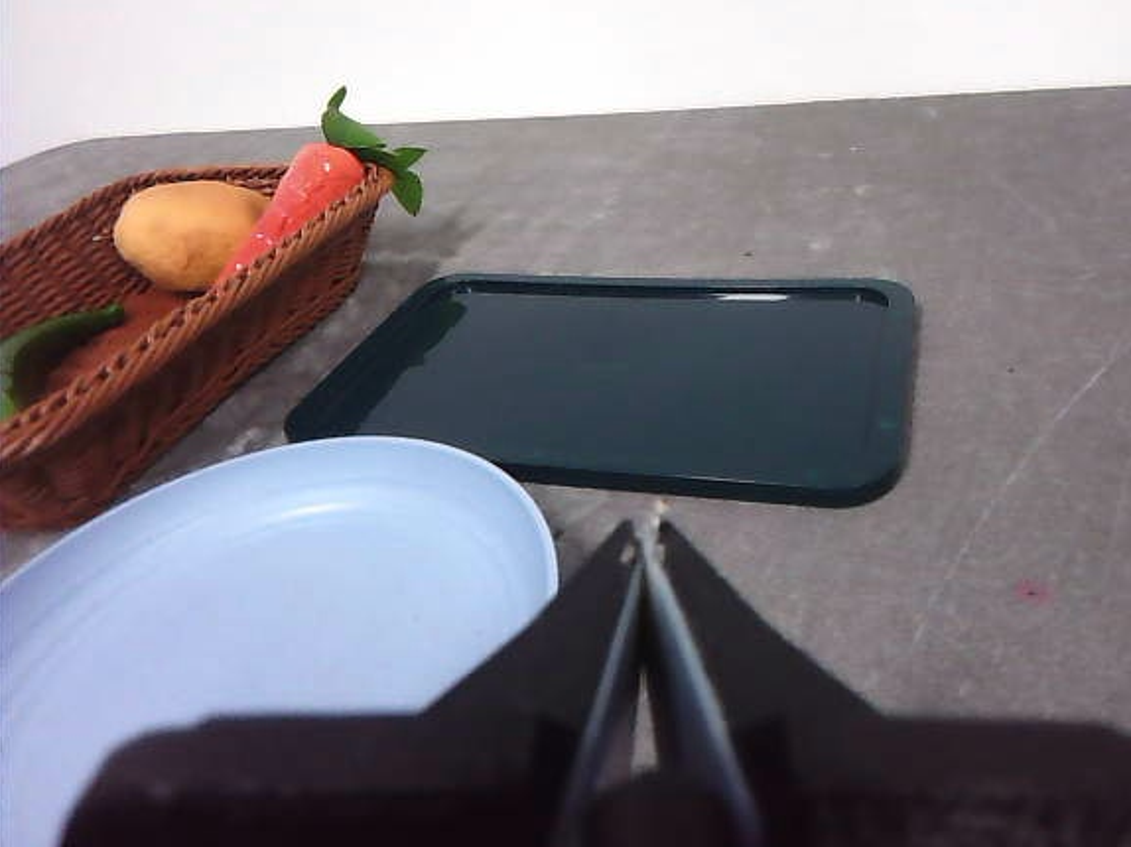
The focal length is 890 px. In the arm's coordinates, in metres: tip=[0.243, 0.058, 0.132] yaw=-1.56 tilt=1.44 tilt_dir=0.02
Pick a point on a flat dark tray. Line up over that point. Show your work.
Flat dark tray: at (649, 381)
Going straight down, the gripper lands: below the picture
Offset right in the picture ~ -0.006 m
Offset up in the picture ~ 0.239 m
Picture right, in the arm's axes = (cos(yaw), sin(yaw)) = (cos(-1.56), sin(-1.56)) = (0.011, -1.000)
Picture up, in the arm's axes = (-sin(yaw), cos(yaw)) = (1.000, 0.011)
Move = offset right * picture right + offset up * picture up = -0.006 * (0.011, -1.000) + 0.239 * (1.000, 0.011) = (0.239, 0.009) m
Target = tip + move = (0.243, 0.058) + (0.239, 0.009) = (0.482, 0.067) m
Length of the move = sqrt(0.239**2 + 0.009**2) = 0.239 m
Lined up to begin with (within 0.02 m)? 0.239 >= 0.02, so no
